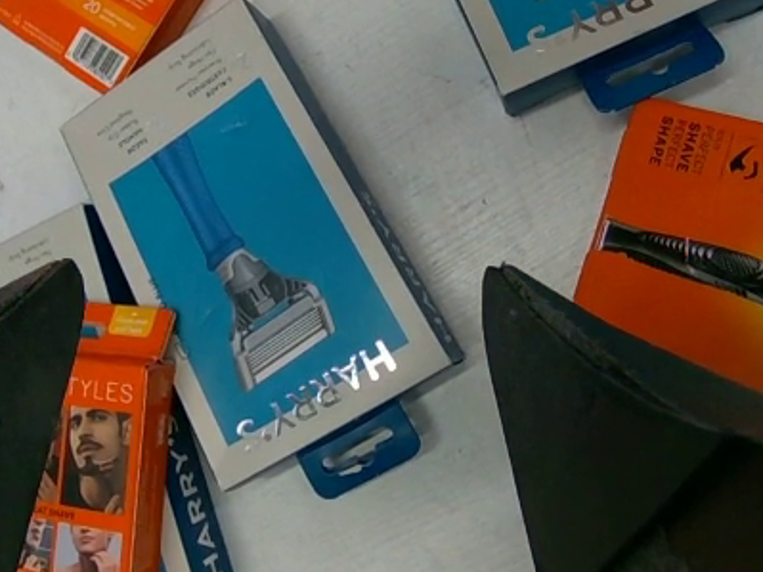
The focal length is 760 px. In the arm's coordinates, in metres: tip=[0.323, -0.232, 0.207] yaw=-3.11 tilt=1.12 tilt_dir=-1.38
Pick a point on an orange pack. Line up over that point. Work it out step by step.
Orange pack: pixel (90, 555)
Spot straight below the gripper: (431, 312)
Offset right in the image ≈ -0.133 m
Offset up in the image ≈ -0.097 m
Image right, in the arm's axes = (cos(yaw), sin(yaw)) = (cos(-3.11), sin(-3.11)) = (-1.000, -0.032)
Image up, in the arm's axes = (-sin(yaw), cos(yaw)) = (0.032, -1.000)
Move = offset right * image right + offset up * image up = -0.133 * (-1.000, -0.032) + (-0.097) * (0.032, -1.000) = (0.130, 0.101) m
Target = tip + move = (0.323, -0.232) + (0.130, 0.101) = (0.453, -0.131) m
Distance to move = sqrt(0.130^2 + 0.101^2) = 0.165 m
Lined up before the move (within 0.02 m)? 0.165 >= 0.02, so no
